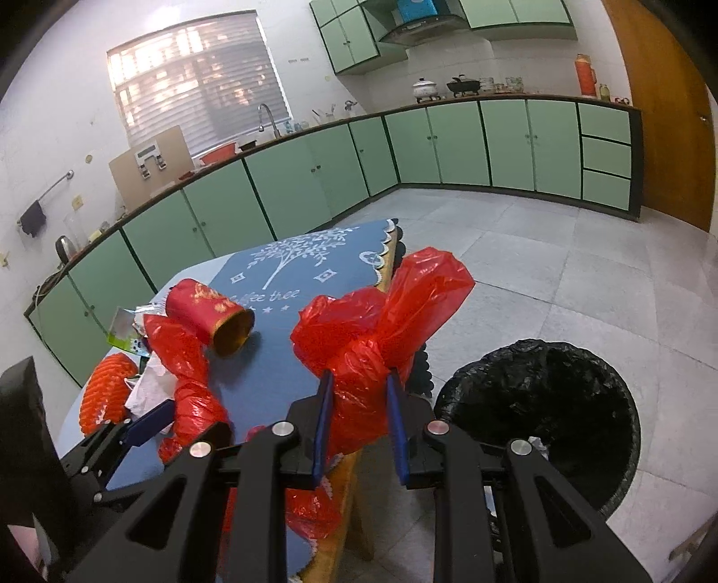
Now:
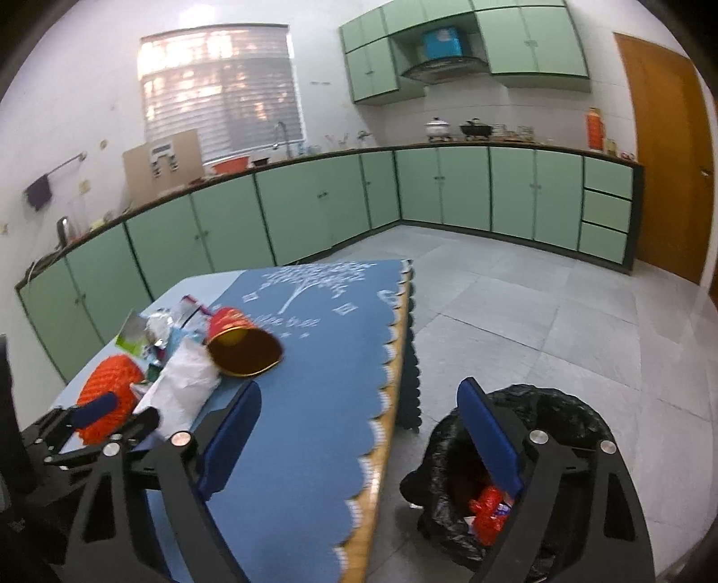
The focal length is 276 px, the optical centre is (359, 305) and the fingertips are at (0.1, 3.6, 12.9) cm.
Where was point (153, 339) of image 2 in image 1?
[142, 332]
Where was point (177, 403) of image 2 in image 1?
[162, 391]
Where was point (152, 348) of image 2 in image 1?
[142, 341]
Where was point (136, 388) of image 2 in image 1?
[129, 382]
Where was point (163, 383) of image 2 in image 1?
[147, 374]
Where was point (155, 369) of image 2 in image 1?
[145, 361]
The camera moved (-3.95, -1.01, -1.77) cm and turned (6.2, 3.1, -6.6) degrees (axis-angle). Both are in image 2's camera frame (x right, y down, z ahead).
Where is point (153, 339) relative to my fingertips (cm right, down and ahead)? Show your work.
Match in image 1: (142, 332)
Lens distortion: too large to triangulate
Estimated depth ≈ 24.4 cm
Right of the camera ≈ -23.1 cm
Down from the camera ≈ 3.8 cm
From the fingertips = (right, down, depth) - fingertips = (-23.1, 3.8, 24.4) - (0.1, 3.6, 12.9) = (-23.2, 0.2, 11.5) cm
If I closed now, would that point be between the fingertips? no
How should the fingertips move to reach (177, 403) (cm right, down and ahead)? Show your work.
Match in image 1: (162, 391)
Lens distortion: too large to triangulate
Estimated depth ≈ 20.3 cm
Right of the camera ≈ -16.9 cm
Down from the camera ≈ 9.1 cm
From the fingertips = (right, down, depth) - fingertips = (-16.9, 9.1, 20.3) - (0.1, 3.6, 12.9) = (-17.0, 5.5, 7.4) cm
If I closed now, would that point be between the fingertips? no
